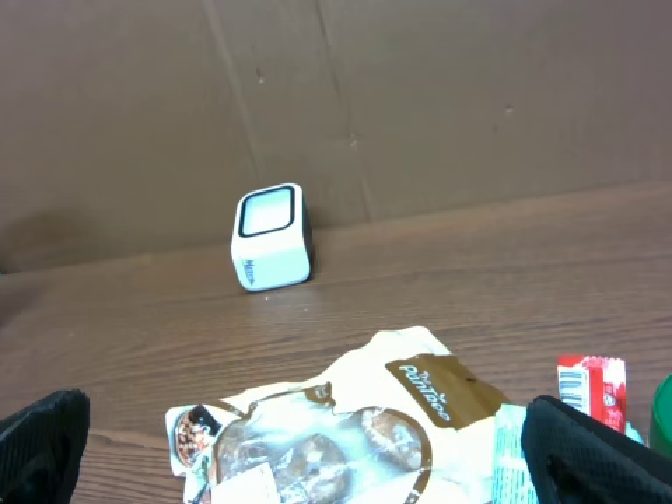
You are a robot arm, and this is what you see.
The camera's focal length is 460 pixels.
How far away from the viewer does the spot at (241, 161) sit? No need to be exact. 66 centimeters.
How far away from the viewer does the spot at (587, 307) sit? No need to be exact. 38 centimeters.
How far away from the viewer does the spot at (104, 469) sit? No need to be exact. 35 centimeters.
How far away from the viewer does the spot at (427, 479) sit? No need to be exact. 27 centimeters.
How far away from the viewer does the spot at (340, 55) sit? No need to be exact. 55 centimeters.
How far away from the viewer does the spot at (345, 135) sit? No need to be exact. 60 centimeters.
